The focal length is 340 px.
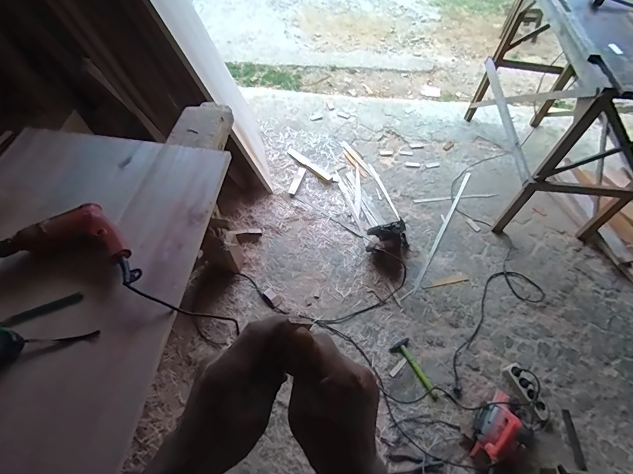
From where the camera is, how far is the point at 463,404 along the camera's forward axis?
4.167 ft

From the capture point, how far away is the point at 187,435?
0.269m

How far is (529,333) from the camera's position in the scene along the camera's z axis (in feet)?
4.654

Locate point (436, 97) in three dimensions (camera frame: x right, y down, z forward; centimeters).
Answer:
(85.8, -99.3, 241.8)

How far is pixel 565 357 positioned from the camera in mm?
1368

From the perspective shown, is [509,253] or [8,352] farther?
[509,253]

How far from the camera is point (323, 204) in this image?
1.780 metres

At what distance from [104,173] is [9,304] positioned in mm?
356

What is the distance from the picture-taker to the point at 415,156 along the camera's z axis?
6.528 ft

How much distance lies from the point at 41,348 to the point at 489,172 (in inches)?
80.62

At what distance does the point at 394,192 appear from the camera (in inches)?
72.89

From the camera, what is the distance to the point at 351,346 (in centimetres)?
139.8

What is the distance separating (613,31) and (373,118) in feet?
3.934

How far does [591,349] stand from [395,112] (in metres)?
1.647

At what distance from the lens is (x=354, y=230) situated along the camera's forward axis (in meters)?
1.710

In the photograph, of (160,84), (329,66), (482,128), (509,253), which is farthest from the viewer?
(329,66)

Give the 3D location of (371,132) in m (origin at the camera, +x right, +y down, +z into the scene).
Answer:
(0.345, -0.654, 2.116)

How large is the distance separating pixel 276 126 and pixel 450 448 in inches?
73.29

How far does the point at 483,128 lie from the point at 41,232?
2.260 meters

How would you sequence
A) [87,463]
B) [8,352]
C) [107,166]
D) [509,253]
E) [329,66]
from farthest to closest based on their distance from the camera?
[329,66]
[509,253]
[107,166]
[8,352]
[87,463]

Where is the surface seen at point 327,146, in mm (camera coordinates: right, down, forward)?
(66, -544, 2034)

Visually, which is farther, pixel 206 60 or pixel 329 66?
pixel 329 66

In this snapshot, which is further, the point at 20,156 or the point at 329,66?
the point at 329,66
